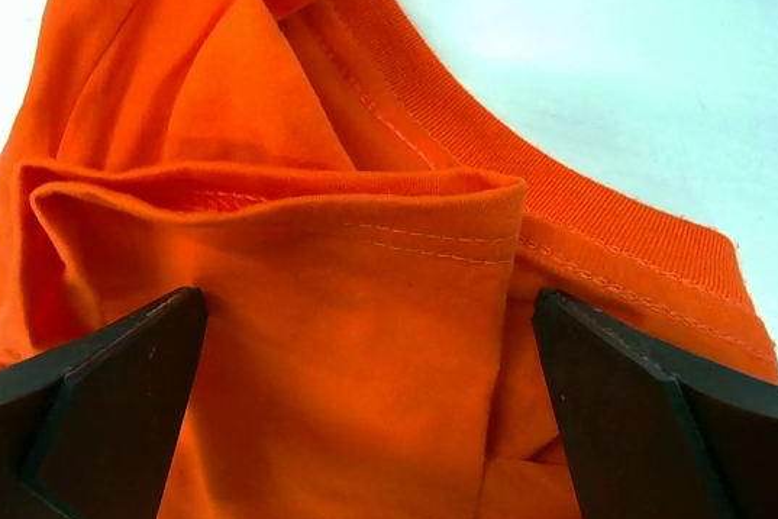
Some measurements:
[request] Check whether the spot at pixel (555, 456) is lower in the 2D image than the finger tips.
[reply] Yes.
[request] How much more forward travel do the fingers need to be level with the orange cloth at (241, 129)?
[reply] That'd be 3 centimetres.
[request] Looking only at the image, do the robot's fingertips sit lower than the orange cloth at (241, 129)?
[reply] Yes.
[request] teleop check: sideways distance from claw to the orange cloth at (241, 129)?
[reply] Just about 3 centimetres left.
